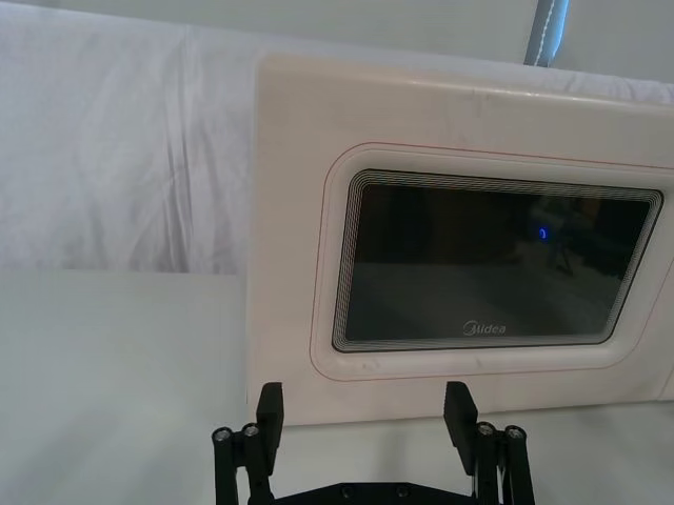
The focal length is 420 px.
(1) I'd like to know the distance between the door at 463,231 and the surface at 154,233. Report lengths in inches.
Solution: about 18.6in
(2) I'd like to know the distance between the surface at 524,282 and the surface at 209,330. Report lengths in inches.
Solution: about 12.1in
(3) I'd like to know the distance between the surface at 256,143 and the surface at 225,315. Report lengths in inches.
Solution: about 11.5in
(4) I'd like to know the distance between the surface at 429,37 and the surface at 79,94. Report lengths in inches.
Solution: about 23.4in
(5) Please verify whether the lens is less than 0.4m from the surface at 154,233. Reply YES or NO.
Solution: NO
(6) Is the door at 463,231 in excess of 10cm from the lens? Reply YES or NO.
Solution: YES
